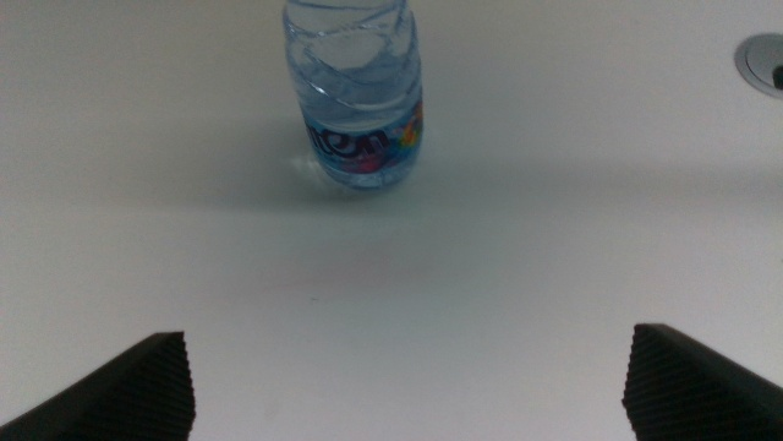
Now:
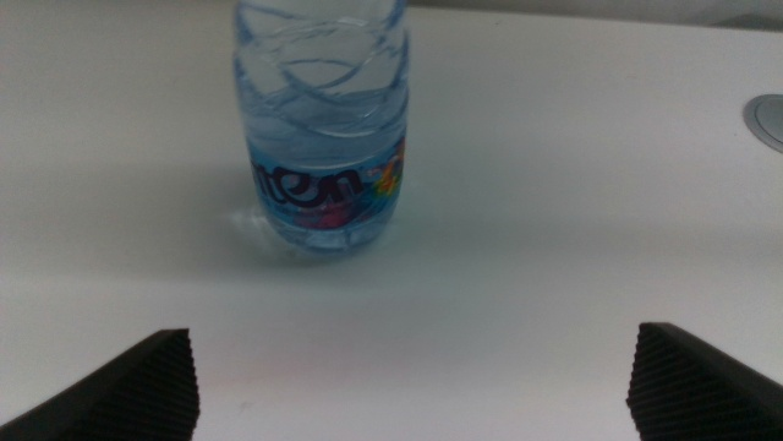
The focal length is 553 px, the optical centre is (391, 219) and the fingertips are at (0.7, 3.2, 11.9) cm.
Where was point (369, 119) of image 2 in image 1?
[390, 93]
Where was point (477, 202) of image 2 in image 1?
[487, 146]
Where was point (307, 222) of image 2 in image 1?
[349, 168]
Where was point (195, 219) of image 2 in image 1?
[266, 165]
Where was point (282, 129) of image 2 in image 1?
[325, 102]
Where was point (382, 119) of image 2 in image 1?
[400, 92]
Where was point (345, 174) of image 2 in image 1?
[375, 134]
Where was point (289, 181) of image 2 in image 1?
[333, 139]
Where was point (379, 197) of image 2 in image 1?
[403, 148]
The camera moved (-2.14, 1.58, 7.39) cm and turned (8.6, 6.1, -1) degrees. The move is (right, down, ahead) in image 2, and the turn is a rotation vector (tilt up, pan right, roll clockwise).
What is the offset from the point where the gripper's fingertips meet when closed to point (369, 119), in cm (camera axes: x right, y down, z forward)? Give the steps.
Match in image 1: (390, 93)
Lens distortion: small
With the camera's turn undone = (390, 93) rotated by (-8.6, -6.1, 1) degrees = (333, 177)
Disparity in y = 177 - 119 = 58 px
Pixels from centre = 177 - 219 = -42 px
Depth = (focal length × move down - pixels from centre × move ahead) / disparity = (553 × 1.58 - (-42) × 7.39) / 58 = (873.74 - (-310.38)) / 58 = 1184.12 / 58 = 20.4 cm
Right of the camera = (x - centre x) × depth / focal length = (369 - 391) × 20.4 / 553 = -0.8 cm
Down from the camera = (y - centre y) × depth / focal length = (119 - 219) × 20.4 / 553 = -3.7 cm
From the fingertips = (right, down, depth) - fingertips = (-0.8, -3.7, 20.4) - (0.7, 3.2, 11.9) = (-1.5, -6.9, 8.5) cm
Would closing now pinch that exact spot? no
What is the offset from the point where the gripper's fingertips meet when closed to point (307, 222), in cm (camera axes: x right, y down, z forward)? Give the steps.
Match in image 1: (349, 168)
Lens distortion: small
With the camera's turn undone = (349, 168) rotated by (-8.6, -6.1, 1) degrees = (289, 250)
Disparity in y = 250 - 222 = 28 px
Pixels from centre = 250 - 219 = 31 px
Depth = (focal length × move down - pixels from centre × move ahead) / disparity = (553 × 1.58 - 31 × 7.39) / 28 = (873.74 - 229.09) / 28 = 644.65 / 28 = 23.0 cm
Right of the camera = (x - centre x) × depth / focal length = (307 - 391) × 23.0 / 553 = -3.5 cm
Down from the camera = (y - centre y) × depth / focal length = (222 - 219) × 23.0 / 553 = 0.1 cm
From the fingertips = (right, down, depth) - fingertips = (-3.5, 0.1, 23.0) - (0.7, 3.2, 11.9) = (-4.2, -3.1, 11.1) cm
Would closing now pinch that exact spot? no
